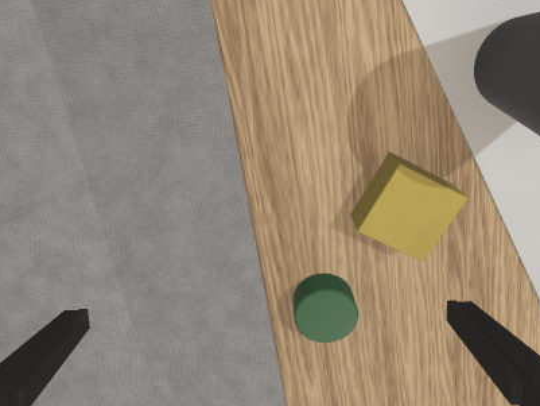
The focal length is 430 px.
Query: what depth is the block seen at x=407, y=207 at
[inches] Round it. Spell it out.
Result: ten inches
Query: For the spot at pixel x=212, y=198 and the spot at pixel x=162, y=45, how much farther from the camera is the first in inches? Round it. Spell it out.
Result: six inches
Query: What distance is the spot at pixel x=179, y=205 from the camera at in inches? Round it. Spell it out.
Result: forty-two inches
